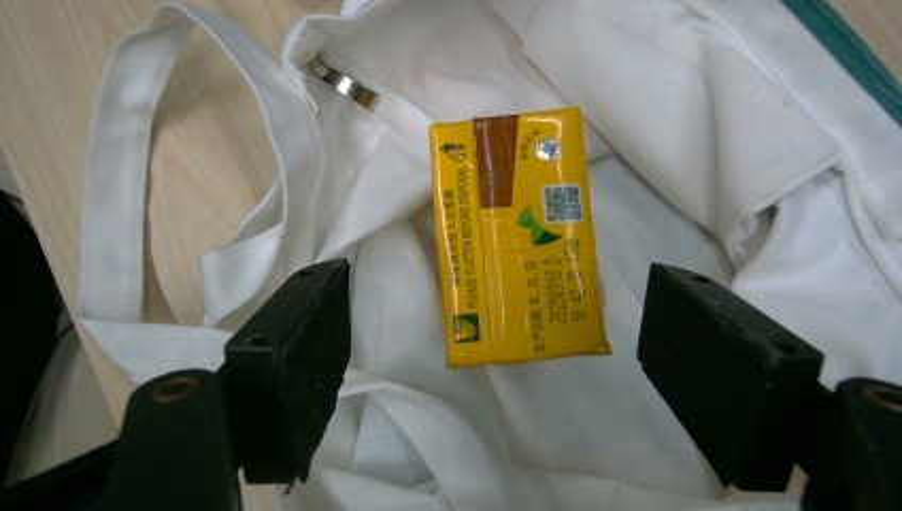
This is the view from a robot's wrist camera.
Q: is a 8.1 centimeters opening between the fingers too small for the carton at (520, 233)?
Options: Yes | No
A: No
Q: Versus the bag at (660, 105), is the carton at (520, 233) closer or farther in camera depth?
Options: farther | closer
A: closer
Q: Relative to the photo, should the bag at (660, 105) be pushed down or up so it arrives at the carton at (520, 233)?
Options: up | down
A: down
Q: To bring the carton at (520, 233) to the bag at (660, 105), should the robot move it toward the left or the right side of the image?
Options: right | left
A: right
